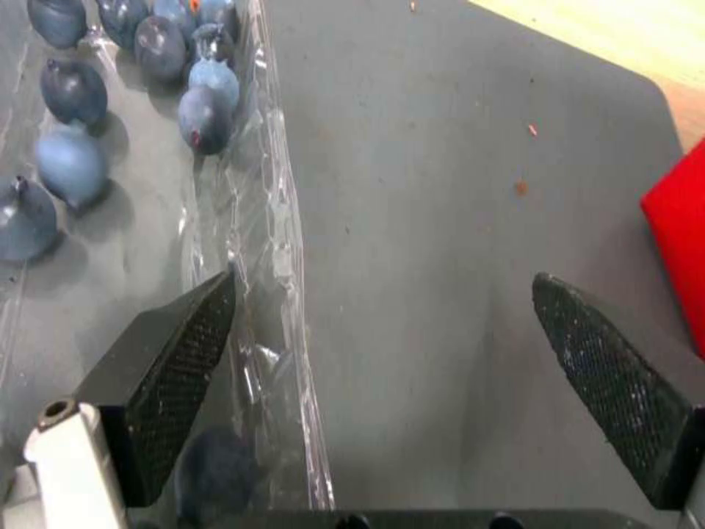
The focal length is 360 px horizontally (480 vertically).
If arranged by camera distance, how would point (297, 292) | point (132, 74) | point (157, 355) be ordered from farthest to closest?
1. point (132, 74)
2. point (297, 292)
3. point (157, 355)

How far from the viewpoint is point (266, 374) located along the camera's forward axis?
0.116m

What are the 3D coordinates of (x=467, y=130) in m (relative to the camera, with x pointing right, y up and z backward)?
(0.058, 0.053, -0.185)

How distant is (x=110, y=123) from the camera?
145 mm

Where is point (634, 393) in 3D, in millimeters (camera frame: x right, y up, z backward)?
(61, -21, -77)

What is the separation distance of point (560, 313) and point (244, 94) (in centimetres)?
14.4

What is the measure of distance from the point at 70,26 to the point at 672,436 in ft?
0.719

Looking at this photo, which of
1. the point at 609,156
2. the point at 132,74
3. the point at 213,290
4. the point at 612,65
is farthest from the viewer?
the point at 612,65

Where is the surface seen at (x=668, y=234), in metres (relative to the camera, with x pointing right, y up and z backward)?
(0.142, 0.011, -0.161)

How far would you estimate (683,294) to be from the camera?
0.501ft

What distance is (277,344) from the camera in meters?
0.119

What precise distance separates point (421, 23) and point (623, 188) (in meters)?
0.135

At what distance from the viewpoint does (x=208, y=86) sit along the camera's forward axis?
0.141m

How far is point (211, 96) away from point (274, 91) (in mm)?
36

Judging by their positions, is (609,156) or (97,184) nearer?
(97,184)

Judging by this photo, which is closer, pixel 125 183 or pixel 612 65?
pixel 125 183

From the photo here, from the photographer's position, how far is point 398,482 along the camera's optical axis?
0.354 ft

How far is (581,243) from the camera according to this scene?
0.165m

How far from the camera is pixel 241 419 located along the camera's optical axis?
112 millimetres

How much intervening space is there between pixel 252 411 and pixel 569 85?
233 millimetres

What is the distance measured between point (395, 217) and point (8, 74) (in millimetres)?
166

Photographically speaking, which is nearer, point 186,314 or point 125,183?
point 186,314

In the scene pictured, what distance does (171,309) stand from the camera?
0.093 m
